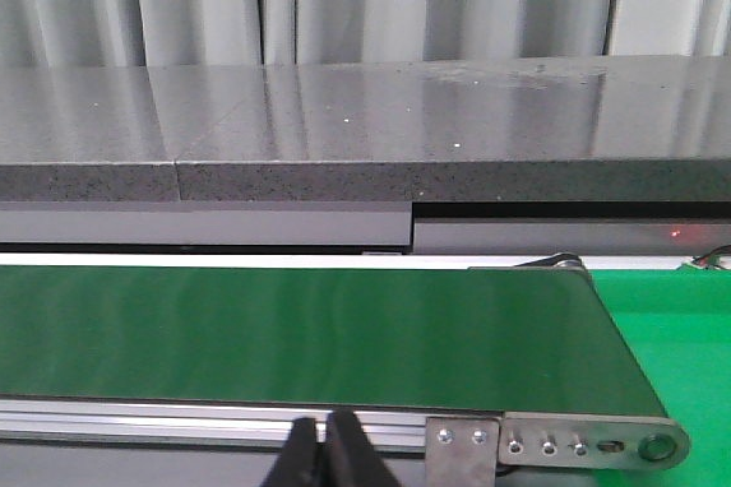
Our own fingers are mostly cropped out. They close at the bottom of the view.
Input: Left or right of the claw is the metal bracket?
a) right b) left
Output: a) right
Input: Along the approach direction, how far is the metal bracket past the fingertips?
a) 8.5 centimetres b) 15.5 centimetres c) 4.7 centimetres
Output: b) 15.5 centimetres
